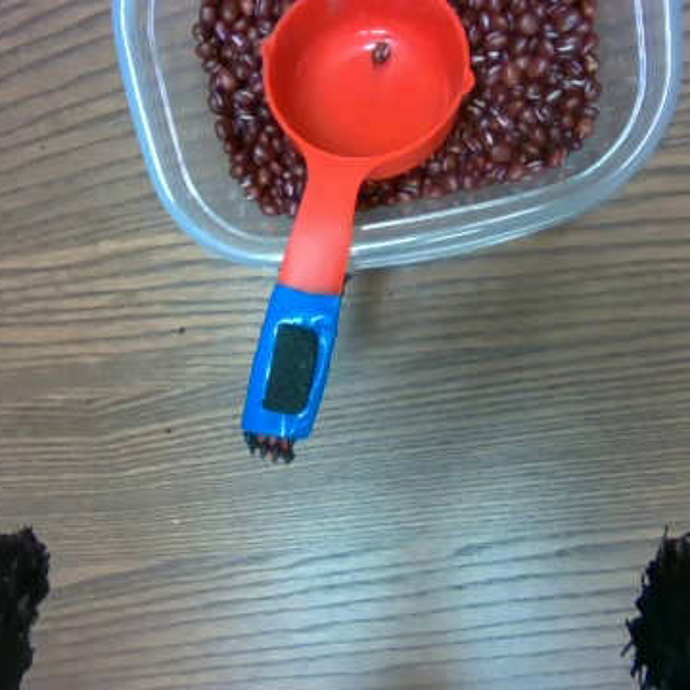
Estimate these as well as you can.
From the wrist camera, does the bowl at (420, 230) show up left or right of the gripper?
[1] left [2] right
Answer:
[2] right
Estimate the straight-line distance from the gripper tips to the orange scoop at (365, 108).
[1] 2.1 inches [2] 3.6 inches [3] 6.0 inches [4] 10.2 inches
Answer:
[3] 6.0 inches
How far is the bowl at (420, 230) displaced vertically from the end effector's aim, in the end effector frame?
[1] 0.9 inches down [2] 0.9 inches up
Answer:
[2] 0.9 inches up
After a 9.8 inches push forward along its pointing axis, is the end effector still shy of the bowl at (420, 230)?
[1] No [2] Yes
Answer:
[1] No
